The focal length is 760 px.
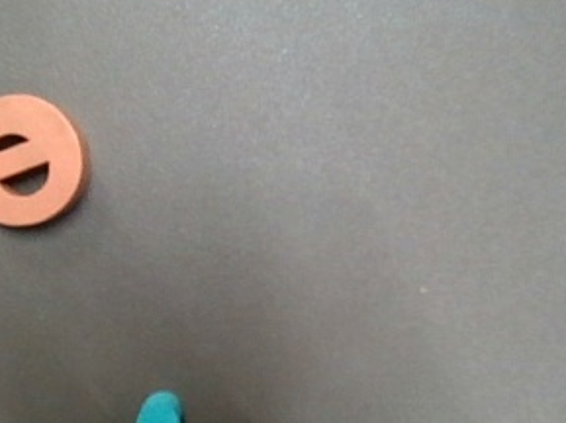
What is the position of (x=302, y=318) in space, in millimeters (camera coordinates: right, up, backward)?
(4, -22, -156)

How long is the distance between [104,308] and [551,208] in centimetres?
9.3

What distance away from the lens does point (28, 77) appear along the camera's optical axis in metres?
0.150

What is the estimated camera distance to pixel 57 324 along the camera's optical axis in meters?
0.153

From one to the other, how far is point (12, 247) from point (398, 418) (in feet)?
0.285

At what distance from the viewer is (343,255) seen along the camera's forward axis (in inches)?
6.12

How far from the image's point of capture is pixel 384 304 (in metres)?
0.156

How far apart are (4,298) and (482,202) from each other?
10.0 centimetres

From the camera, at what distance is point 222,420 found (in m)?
0.156

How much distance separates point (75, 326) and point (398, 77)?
0.272 feet

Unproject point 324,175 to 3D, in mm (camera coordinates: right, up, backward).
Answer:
(8, 7, -154)

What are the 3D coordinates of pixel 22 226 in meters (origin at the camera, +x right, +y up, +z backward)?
(-0.052, -0.003, -0.148)

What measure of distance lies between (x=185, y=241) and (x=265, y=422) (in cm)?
4.1

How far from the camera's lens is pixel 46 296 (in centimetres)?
15.3

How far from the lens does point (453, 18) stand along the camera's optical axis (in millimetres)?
154

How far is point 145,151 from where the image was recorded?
0.500 ft

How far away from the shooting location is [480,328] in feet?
0.518

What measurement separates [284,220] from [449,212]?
33 millimetres
